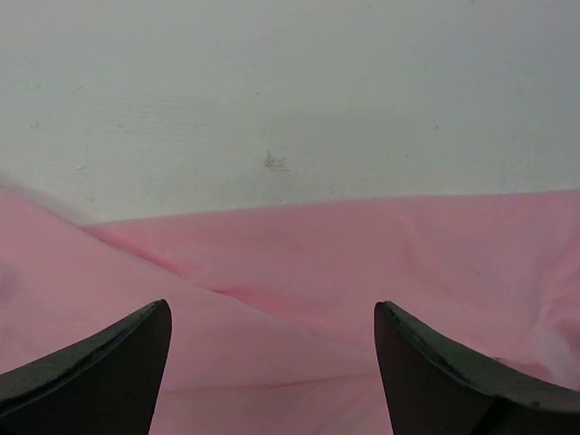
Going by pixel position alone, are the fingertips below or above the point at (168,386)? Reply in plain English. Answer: The fingertips appear above the point at (168,386) in the camera image.
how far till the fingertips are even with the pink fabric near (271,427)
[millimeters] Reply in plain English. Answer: The pink fabric near (271,427) lies ahead of the gripper tips, along the gripper axis, by 15 millimeters.
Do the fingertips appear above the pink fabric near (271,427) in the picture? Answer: Yes.
